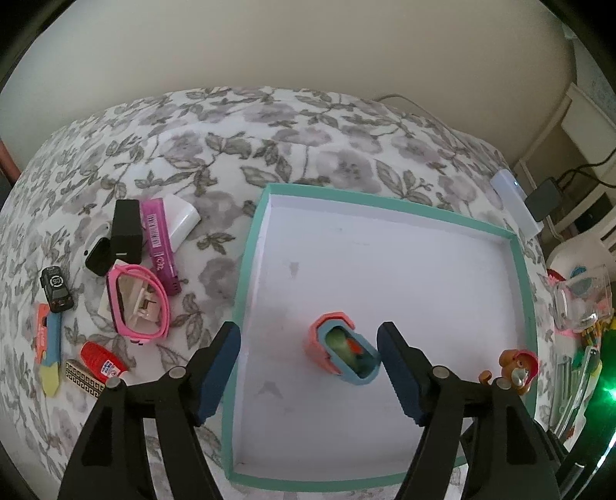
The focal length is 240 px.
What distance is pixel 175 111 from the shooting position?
0.294 metres

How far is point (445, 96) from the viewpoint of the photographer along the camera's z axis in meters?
0.307

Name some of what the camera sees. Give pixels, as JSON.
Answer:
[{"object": "teal-rimmed tray", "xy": [517, 269]}]

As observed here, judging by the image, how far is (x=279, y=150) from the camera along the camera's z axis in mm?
250

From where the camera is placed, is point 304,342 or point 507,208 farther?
point 507,208

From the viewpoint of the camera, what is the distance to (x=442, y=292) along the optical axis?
197 mm

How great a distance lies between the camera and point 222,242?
0.204 m

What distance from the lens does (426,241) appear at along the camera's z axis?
0.218m

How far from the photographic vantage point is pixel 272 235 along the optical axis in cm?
20.6

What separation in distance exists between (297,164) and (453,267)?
20.1 centimetres

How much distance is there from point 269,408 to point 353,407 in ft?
0.206

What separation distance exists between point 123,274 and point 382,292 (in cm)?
22.3

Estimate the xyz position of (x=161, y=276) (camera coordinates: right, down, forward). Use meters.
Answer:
(-0.120, 0.010, 0.169)

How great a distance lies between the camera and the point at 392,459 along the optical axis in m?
0.136

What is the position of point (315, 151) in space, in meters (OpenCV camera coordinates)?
(0.010, -0.132, 0.255)

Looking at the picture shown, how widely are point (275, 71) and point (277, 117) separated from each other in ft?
0.502

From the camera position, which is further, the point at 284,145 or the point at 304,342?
the point at 284,145

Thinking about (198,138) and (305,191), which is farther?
(198,138)
